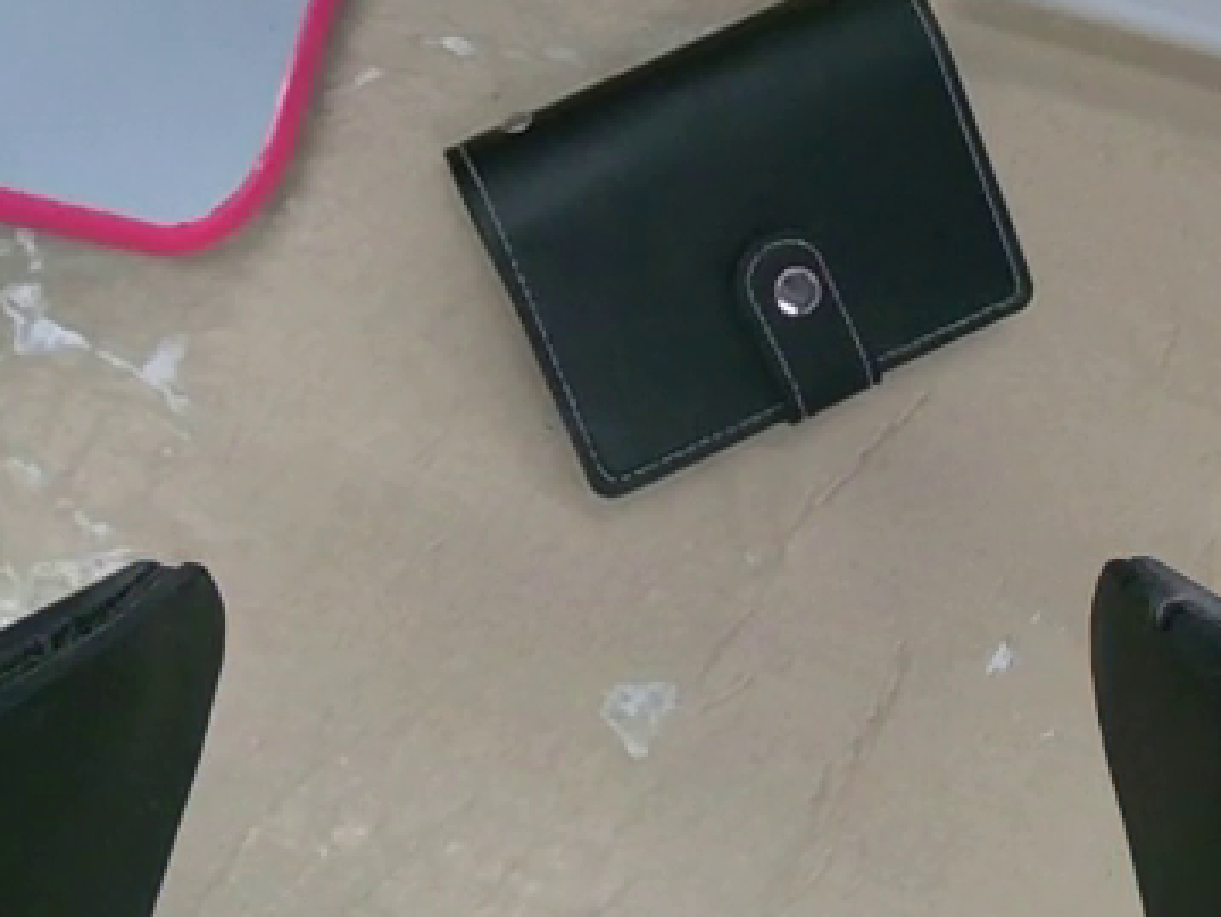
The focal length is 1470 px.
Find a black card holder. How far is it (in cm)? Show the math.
Location: (738, 213)
Edge pixels: (526, 327), (977, 132)
Size in the image = sqrt((977 - 526)^2 + (327 - 132)^2) = 491 px
Actual size: about 10.3 cm
Depth = focal length * actual size / size in the image = 1470 * 10.3 / 491 = 30.8 cm
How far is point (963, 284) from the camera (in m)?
0.312
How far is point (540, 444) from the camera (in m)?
0.312
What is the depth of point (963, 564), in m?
0.336
